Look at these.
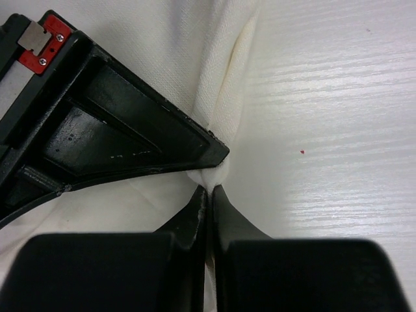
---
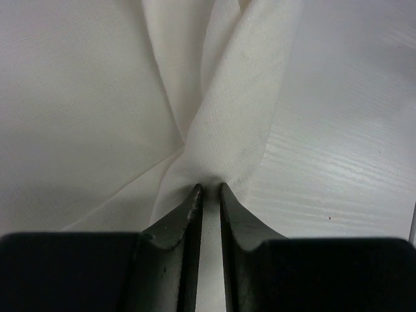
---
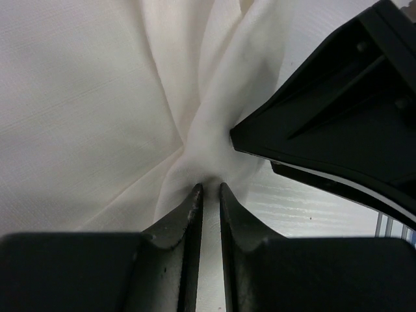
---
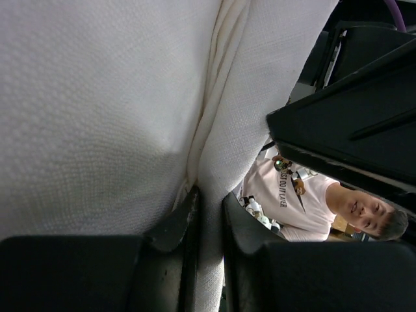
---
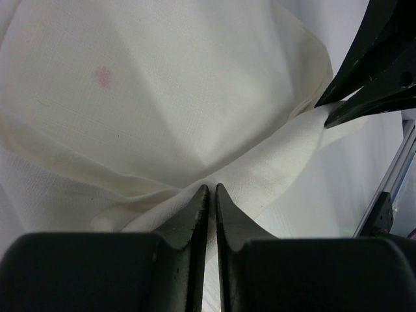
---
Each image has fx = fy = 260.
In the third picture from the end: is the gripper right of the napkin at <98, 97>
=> Yes
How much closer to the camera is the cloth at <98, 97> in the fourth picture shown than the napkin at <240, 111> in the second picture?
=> 8.3 cm
